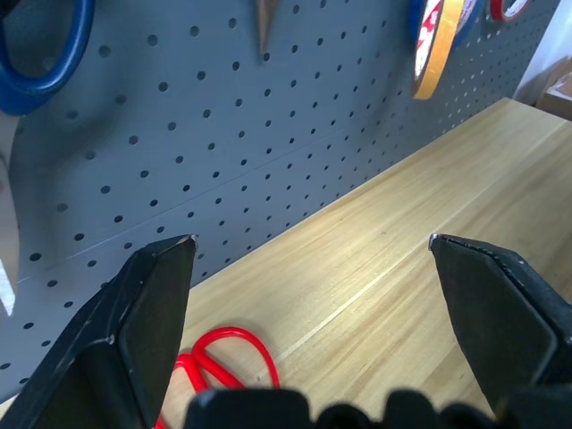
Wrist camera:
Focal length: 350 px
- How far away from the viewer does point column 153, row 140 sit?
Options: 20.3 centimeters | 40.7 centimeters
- 20.3 centimeters
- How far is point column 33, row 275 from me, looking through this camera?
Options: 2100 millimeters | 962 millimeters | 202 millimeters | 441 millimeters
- 202 millimeters
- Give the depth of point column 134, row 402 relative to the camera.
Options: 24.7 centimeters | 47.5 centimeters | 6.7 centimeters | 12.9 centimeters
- 6.7 centimeters
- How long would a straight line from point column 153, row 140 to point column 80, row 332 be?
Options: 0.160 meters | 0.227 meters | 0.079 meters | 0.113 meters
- 0.160 meters
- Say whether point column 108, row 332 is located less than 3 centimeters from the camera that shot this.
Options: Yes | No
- No
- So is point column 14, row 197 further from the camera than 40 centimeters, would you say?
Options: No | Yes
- No
